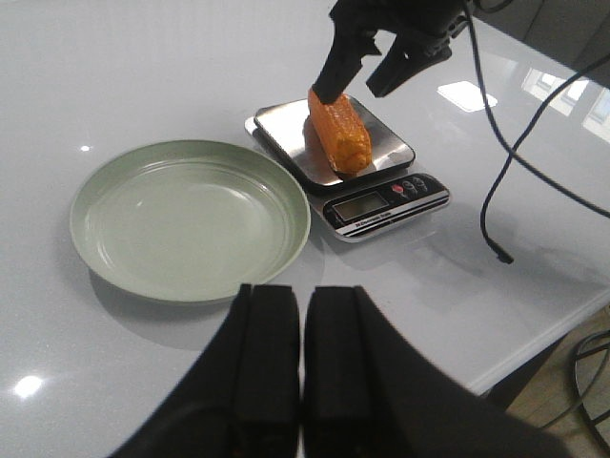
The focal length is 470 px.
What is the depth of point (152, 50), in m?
0.656
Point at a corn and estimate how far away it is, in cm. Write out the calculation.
Position in the image: (339, 128)
Edges: (319, 137), (360, 119)
Apparent size = √((360 - 319)² + (137 - 119)²) = 45 px
Physical size ≈ 4.3 cm
Depth = focal length × physical size / apparent size = 470 × 4.3 / 45 = 44.9 cm
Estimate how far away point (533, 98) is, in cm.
71.9
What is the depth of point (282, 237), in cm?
41.6
